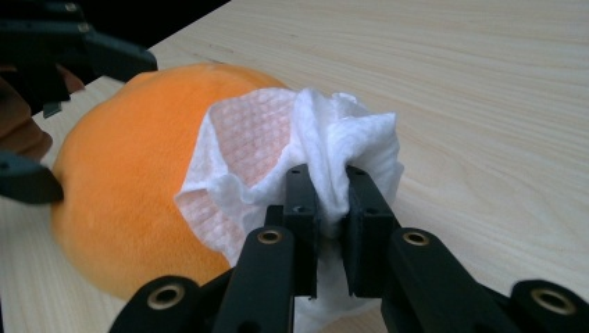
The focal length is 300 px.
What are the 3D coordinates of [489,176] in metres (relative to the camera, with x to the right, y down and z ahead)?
(0.109, 0.005, 0.166)

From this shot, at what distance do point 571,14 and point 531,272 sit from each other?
23.8cm

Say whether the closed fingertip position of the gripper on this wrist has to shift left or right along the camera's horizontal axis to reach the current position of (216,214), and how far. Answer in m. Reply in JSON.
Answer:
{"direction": "left", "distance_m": 0.033}

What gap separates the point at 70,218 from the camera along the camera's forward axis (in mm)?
117

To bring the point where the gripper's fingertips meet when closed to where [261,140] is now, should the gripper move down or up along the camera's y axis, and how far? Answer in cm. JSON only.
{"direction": "up", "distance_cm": 1.7}

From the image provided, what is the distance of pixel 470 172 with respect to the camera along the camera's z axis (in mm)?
171

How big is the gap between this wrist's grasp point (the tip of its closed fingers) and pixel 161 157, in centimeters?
5.9

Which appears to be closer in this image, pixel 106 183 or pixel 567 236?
pixel 106 183

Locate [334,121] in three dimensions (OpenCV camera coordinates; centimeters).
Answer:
(1.4, -1.6, 10.2)

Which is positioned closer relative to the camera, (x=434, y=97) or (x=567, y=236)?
(x=567, y=236)

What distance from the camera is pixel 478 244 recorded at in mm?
143

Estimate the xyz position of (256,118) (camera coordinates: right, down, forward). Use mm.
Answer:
(-13, -17, 104)

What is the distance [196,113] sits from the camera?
10.5 cm

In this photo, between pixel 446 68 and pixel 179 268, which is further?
pixel 446 68

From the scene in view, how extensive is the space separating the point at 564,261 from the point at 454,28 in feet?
0.738

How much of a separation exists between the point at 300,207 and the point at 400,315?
0.107ft

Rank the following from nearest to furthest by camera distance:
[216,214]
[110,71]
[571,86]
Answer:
1. [216,214]
2. [110,71]
3. [571,86]

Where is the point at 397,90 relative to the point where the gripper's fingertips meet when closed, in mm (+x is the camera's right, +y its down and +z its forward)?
(73, -68, 123)

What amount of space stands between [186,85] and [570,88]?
233 mm

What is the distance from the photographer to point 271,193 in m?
0.096

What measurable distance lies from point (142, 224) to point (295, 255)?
0.235 ft

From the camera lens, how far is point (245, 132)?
0.100 m

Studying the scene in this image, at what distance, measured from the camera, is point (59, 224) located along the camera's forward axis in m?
0.121

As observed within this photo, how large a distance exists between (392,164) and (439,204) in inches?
2.64

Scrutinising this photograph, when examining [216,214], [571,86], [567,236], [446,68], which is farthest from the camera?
[446,68]

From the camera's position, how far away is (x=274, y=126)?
107 mm

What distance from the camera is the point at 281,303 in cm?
5.0
